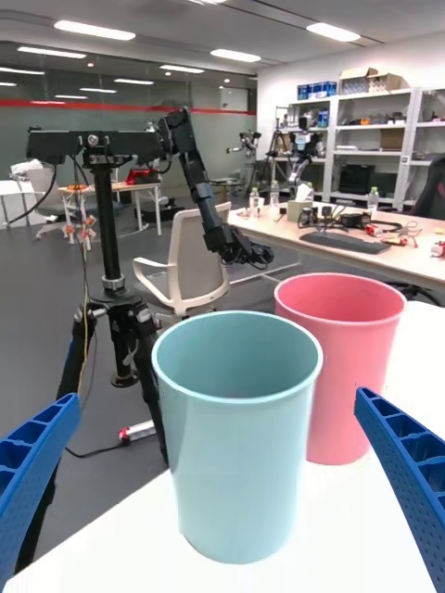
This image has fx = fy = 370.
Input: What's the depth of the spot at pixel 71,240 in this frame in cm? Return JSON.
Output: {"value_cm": 499}
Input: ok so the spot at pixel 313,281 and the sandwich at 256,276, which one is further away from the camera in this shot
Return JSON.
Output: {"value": null}
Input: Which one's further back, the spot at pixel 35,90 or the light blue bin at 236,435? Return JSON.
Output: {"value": "spot at pixel 35,90"}
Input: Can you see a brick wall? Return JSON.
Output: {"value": false}
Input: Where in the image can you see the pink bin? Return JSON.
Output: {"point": [348, 371]}
